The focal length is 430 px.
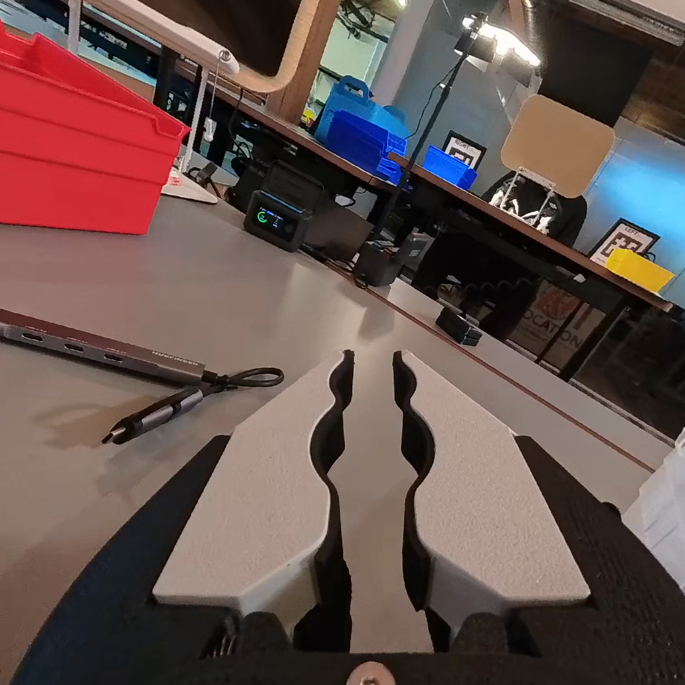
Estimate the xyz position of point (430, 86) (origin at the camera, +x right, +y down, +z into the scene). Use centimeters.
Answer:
(77.7, -211.8, 390.9)

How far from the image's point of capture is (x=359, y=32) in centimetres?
416.4

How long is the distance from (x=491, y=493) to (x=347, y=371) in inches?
2.28

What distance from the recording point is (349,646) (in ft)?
0.509

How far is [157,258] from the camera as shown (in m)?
0.403

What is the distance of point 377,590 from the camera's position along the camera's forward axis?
0.599 ft

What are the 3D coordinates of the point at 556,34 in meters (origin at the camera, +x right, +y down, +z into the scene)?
(0.679, -0.943, 1.425)

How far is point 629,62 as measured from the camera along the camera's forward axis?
1.330 meters

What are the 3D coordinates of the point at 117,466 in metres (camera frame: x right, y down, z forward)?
(-0.097, 0.056, 0.190)

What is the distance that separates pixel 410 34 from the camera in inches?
150.70

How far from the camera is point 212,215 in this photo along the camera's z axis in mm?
593

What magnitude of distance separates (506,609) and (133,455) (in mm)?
185

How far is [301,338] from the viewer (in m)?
0.385

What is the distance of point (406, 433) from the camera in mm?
105

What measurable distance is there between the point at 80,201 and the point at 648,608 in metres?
0.420
